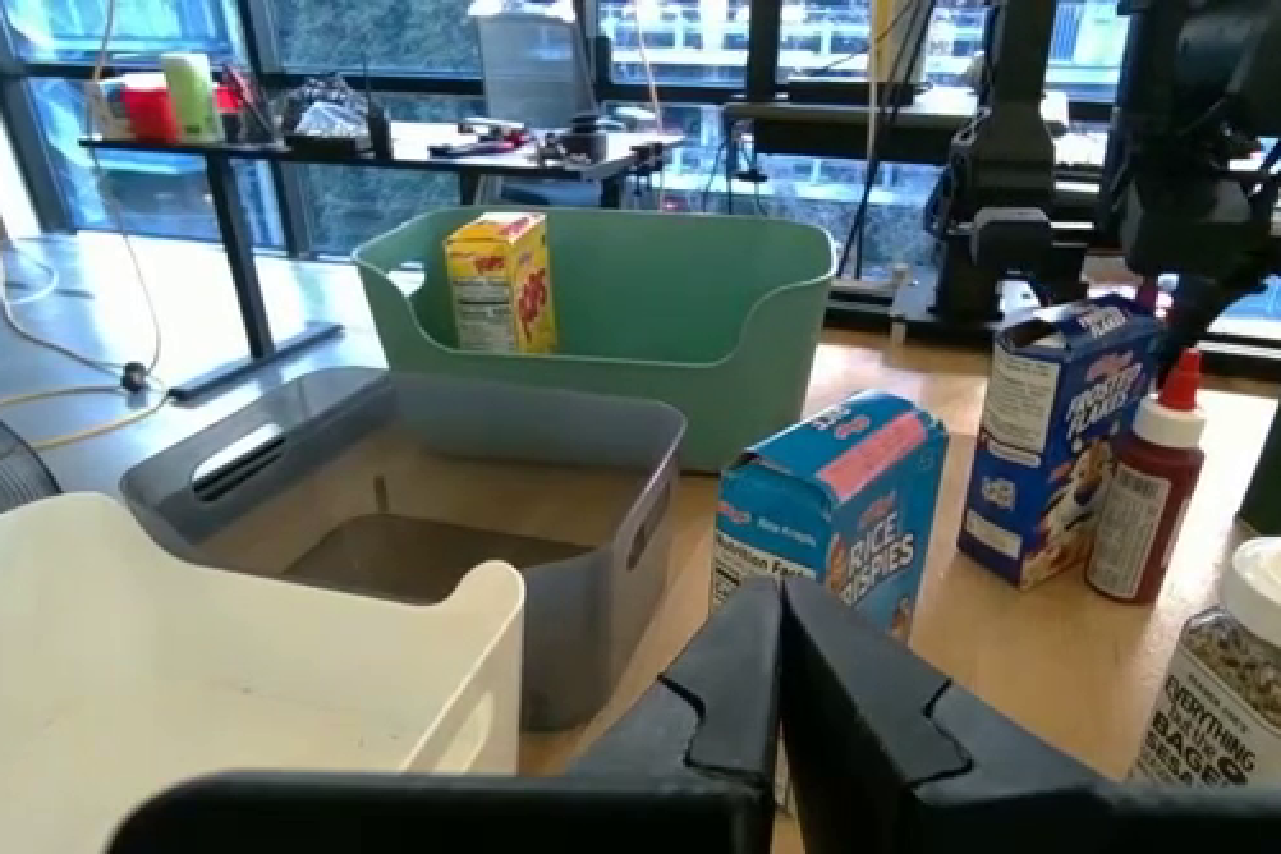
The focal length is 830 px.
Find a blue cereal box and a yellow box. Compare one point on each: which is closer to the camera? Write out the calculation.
Blue cereal box: at (1072, 369), depth ≈ 34.8 cm
Yellow box: at (497, 256), depth ≈ 48.2 cm
Compare the depths: 34.8 < 48.2
Closer: blue cereal box
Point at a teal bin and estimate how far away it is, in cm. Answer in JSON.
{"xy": [691, 292], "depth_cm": 59.3}
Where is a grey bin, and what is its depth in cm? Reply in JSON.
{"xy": [384, 476], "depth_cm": 44.0}
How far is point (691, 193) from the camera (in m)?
3.054
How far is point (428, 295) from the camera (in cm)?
55.0
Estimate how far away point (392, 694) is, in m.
0.298
